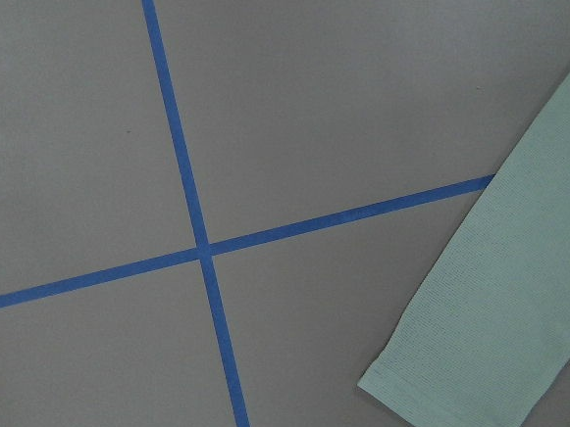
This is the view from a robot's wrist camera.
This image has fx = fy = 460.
Operator: Checking: how far is point (253, 188) from my camera right now? Tell me briefly.
Robot: Approximately 378mm.
Operator: Please report the distance between the lens and point (24, 114). Tell me briefly.
Robot: I'd say 387mm.
Operator: How far is point (168, 147) from where the picture was taken? Tell me briefly.
Robot: It's roughly 383mm from the lens.
Operator: 200mm — is point (22, 180) closer than that to the camera? Answer yes or no.
Robot: no
Operator: Estimate depth: point (188, 335). Tell me briefly.
Robot: Approximately 364mm.
Operator: How far away does point (565, 26) sit from the point where this was shot? Tell me briefly.
Robot: Looks like 395mm.
Operator: Tell me how far it is between point (565, 26) and point (188, 335). Tell me briefly.
Robot: Approximately 416mm.
Operator: Please estimate how far point (24, 114) lies from point (253, 188). Tell me briefly.
Robot: They're about 205mm apart.
